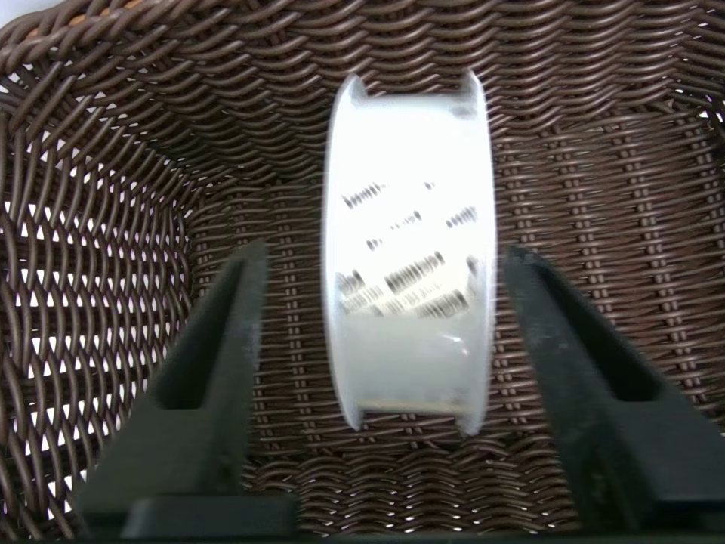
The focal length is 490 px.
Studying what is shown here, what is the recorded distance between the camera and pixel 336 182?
0.366 feet

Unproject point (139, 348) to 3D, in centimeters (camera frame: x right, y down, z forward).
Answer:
(-9.2, 3.2, 19.7)

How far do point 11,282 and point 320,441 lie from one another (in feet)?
0.431

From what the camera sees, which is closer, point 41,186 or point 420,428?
point 41,186

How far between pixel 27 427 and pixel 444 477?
145 millimetres

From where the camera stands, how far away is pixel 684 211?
196 millimetres

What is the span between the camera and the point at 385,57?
0.164m

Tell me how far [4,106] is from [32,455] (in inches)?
4.50

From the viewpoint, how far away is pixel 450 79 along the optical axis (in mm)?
179

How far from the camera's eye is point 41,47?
0.478 feet

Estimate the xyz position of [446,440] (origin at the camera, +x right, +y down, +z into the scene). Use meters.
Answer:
(0.035, 0.070, 0.202)

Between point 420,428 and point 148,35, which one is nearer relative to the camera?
point 148,35

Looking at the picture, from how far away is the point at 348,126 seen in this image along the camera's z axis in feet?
0.386

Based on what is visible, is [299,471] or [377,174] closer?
[377,174]

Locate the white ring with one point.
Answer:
(410,242)

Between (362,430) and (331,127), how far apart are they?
13.6 cm

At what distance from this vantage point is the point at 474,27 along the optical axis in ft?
0.515

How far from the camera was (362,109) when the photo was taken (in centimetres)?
12.1
